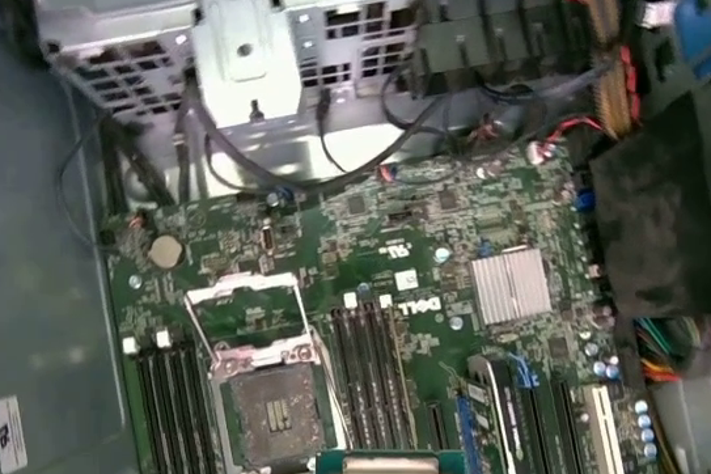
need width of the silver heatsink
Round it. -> 4 cm
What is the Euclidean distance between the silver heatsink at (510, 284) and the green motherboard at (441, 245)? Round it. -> 5 cm
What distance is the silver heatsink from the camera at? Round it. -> 33 cm
